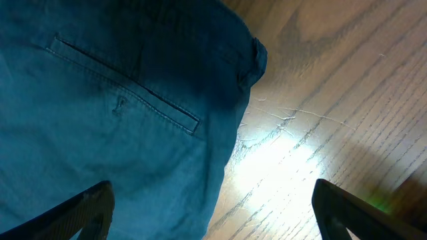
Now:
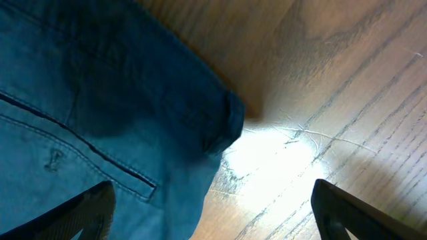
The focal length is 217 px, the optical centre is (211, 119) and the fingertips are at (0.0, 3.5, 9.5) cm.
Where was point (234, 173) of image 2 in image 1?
[245, 143]
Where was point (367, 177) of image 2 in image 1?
[348, 150]
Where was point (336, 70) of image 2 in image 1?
[322, 65]
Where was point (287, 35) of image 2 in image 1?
[287, 38]
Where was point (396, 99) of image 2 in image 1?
[368, 88]
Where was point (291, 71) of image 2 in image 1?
[289, 65]
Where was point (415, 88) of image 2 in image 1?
[382, 80]
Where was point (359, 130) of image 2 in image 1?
[341, 111]
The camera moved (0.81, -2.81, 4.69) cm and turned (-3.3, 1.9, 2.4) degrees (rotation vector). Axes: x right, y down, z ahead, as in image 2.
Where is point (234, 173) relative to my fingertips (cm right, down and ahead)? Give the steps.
Same point in image 1: (245, 143)
Lens distortion: small
With the camera's turn undone = (245, 143) rotated by (3.3, -1.9, -2.4) degrees = (238, 129)
Disparity in y = 129 − 173 = -44 px
Pixels from centre = 129 − 119 = 10 px
Depth = (focal length × move down − pixels from centre × move ahead) / disparity = (217 × (-2.81) − 10 × 4.69) / (-44) = (-609.77 − 46.9) / (-44) = -656.67 / (-44) = 14.9 cm
Right of the camera = (x − centre x) × depth / focal length = (234 − 211) × 14.9 / 217 = 1.6 cm
Down from the camera = (y − centre y) × depth / focal length = (173 − 119) × 14.9 / 217 = 3.7 cm
Offset = (right, down, depth) − fingertips = (1.6, 3.7, 14.9) − (0.0, 3.5, 9.5) = (1.6, 0.2, 5.4) cm
If I closed now, would that point be between the fingertips? no
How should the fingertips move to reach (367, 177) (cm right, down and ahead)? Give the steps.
Same point in image 1: (348, 150)
Lens distortion: small
With the camera's turn undone = (348, 150) rotated by (3.3, -1.9, -2.4) degrees = (338, 131)
Disparity in y = 131 − 177 = -46 px
Pixels from centre = 131 − 119 = 12 px
Depth = (focal length × move down − pixels from centre × move ahead) / disparity = (217 × (-2.81) − 12 × 4.69) / (-46) = (-609.77 − 56.28) / (-46) = -666.05 / (-46) = 14.5 cm
Right of the camera ≈ 10.6 cm
Down from the camera ≈ 4.0 cm
Offset = (right, down, depth) − fingertips = (10.6, 4.0, 14.5) − (0.0, 3.5, 9.5) = (10.6, 0.5, 5.0) cm
If I closed now, would that point be between the fingertips? no
